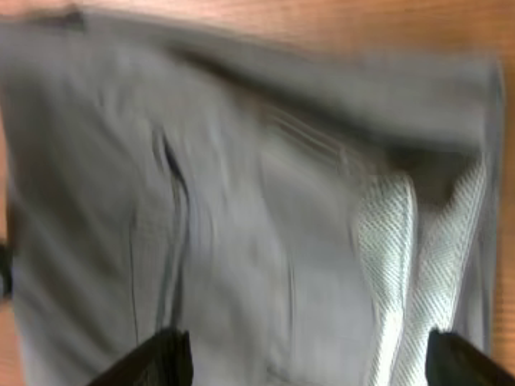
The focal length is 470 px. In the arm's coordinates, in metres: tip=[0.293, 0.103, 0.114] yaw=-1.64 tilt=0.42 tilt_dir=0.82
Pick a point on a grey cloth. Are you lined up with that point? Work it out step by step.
Grey cloth: pixel (253, 187)
Where the gripper would land: (399, 215)
Gap right in the image ≈ -0.074 m
Gap up in the image ≈ 0.008 m
Image right, in the arm's axes = (cos(yaw), sin(yaw)) = (cos(-1.64), sin(-1.64)) = (-0.069, -0.998)
Image up, in the arm's axes = (-sin(yaw), cos(yaw)) = (0.998, -0.069)
Move = gap right × image right + gap up × image up = -0.074 × (-0.069, -0.998) + 0.008 × (0.998, -0.069) = (0.013, 0.073) m
Goal = tip + move = (0.293, 0.103) + (0.013, 0.073) = (0.306, 0.176) m
Distance to move = √(0.013² + 0.073²) = 0.074 m
Lined up (within 0.02 m)? 0.074 ≥ 0.02, so no
